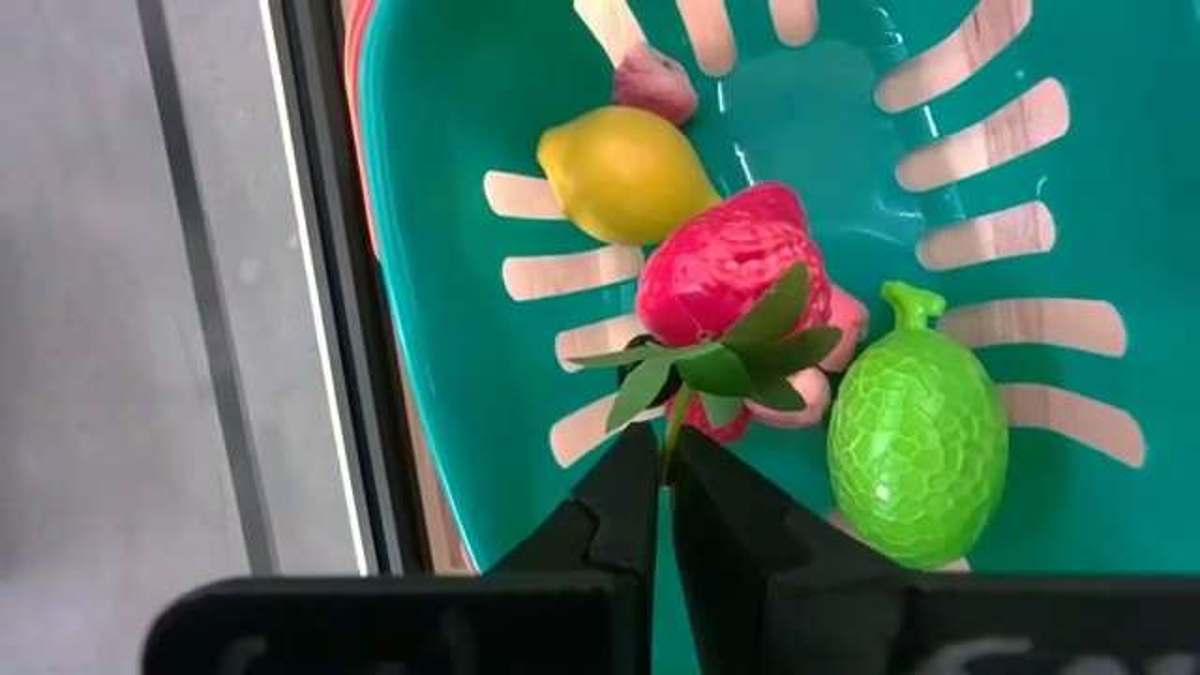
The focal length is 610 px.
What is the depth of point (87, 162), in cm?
153.3
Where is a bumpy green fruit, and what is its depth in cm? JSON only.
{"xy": [917, 432], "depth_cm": 15.9}
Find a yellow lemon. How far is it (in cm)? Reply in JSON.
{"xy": [623, 179], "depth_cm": 18.4}
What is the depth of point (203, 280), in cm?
145.8
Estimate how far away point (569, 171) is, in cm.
18.7
